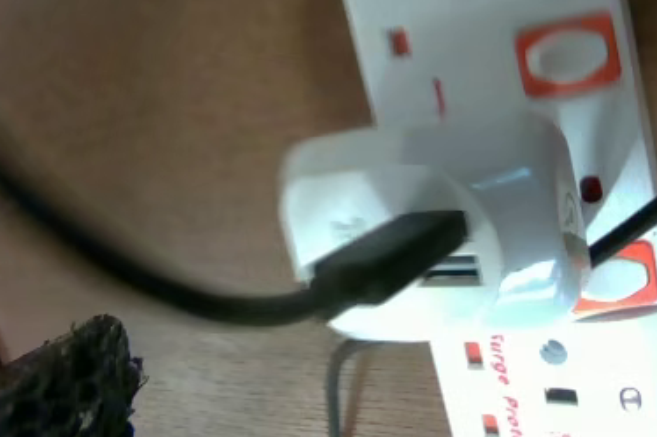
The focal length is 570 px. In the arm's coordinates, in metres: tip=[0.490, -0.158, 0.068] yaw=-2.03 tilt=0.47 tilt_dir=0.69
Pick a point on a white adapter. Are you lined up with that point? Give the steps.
White adapter: pixel (485, 167)
Where the gripper would land: (452, 292)
Gap right in the picture ~ 0.005 m
Gap up in the picture ~ 0.025 m
Picture right, in the arm's axes = (cos(yaw), sin(yaw)) = (cos(-2.03), sin(-2.03)) = (-0.443, -0.896)
Picture up, in the arm's axes = (-sin(yaw), cos(yaw)) = (0.896, -0.443)
Move = gap right * picture right + gap up * picture up = 0.005 * (-0.443, -0.896) + 0.025 * (0.896, -0.443) = (0.020, -0.016) m
New position = tip + move = (0.490, -0.158) + (0.020, -0.016) = (0.510, -0.174) m
Length of the move = sqrt(0.020**2 + (-0.016)**2) = 0.026 m
Lined up (within 0.02 m)? 0.026 >= 0.02, so no
